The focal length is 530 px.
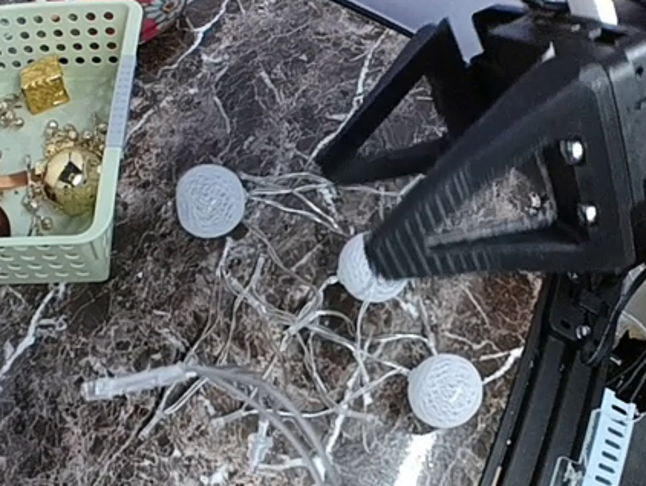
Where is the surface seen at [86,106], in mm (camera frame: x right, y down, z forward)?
(-198, -115, 401)

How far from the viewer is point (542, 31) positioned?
15.1 centimetres

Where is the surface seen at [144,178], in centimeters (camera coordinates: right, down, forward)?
(-13.8, -5.1, 39.0)

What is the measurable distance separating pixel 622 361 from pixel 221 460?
349 millimetres

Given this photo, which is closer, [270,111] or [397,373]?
[397,373]

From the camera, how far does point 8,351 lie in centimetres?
31.2

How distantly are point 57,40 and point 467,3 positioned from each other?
0.420 metres

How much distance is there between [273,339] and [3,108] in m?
0.299

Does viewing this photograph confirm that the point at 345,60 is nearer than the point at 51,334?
No

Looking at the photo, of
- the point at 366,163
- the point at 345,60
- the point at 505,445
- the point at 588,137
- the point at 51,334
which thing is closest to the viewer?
the point at 588,137

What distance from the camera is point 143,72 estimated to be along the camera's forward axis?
435 millimetres

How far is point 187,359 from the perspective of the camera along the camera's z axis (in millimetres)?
337

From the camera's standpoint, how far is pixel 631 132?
0.415 ft

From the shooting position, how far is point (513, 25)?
0.544ft

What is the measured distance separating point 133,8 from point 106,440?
0.307 metres

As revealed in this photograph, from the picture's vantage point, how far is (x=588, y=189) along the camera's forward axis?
0.132m

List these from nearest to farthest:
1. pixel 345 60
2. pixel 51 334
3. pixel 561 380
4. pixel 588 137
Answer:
pixel 588 137 < pixel 51 334 < pixel 561 380 < pixel 345 60

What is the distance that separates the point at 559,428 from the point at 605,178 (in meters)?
0.309

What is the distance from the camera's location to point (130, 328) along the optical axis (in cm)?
33.9

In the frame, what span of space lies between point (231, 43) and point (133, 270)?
9.44 inches

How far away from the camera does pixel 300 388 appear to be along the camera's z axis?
345 millimetres

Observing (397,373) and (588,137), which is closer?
(588,137)

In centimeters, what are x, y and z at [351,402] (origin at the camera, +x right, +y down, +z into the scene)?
(1.9, 10.9, 34.8)
